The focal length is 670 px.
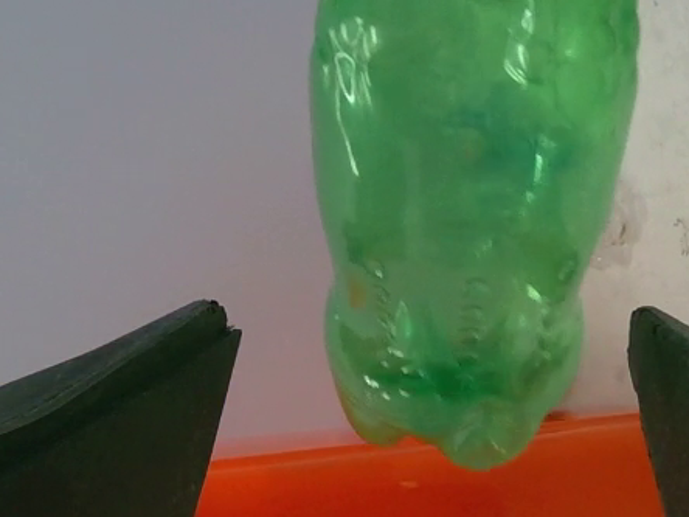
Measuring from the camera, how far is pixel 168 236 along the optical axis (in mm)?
718

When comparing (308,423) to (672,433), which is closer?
(672,433)

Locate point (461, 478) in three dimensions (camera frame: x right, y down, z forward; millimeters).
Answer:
(64, 120, 363)

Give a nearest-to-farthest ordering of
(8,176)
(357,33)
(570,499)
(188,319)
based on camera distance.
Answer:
(357,33) < (188,319) < (570,499) < (8,176)

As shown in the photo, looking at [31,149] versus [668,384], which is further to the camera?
[31,149]

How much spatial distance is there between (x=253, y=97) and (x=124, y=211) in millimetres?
176

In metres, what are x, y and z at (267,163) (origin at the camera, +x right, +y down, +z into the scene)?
(-0.079, -0.101, 0.736)

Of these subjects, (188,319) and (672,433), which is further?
(188,319)

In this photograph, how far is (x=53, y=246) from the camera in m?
0.701

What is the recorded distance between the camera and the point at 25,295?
0.696 metres

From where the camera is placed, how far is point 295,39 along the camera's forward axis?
0.741m

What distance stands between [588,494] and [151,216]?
509 mm

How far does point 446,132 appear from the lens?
10.6 cm

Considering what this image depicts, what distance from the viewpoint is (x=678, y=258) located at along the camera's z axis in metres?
0.436

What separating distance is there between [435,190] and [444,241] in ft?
0.033

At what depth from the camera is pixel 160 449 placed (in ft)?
0.394

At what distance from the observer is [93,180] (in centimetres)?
70.7

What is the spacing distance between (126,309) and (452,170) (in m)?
0.649

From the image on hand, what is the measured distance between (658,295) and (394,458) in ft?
0.772

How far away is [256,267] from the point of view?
734mm

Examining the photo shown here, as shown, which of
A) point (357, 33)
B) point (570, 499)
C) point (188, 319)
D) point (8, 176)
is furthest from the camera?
point (8, 176)

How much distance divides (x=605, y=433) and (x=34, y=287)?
55.0cm

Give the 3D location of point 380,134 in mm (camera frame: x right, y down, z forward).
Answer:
(6, -21, 111)
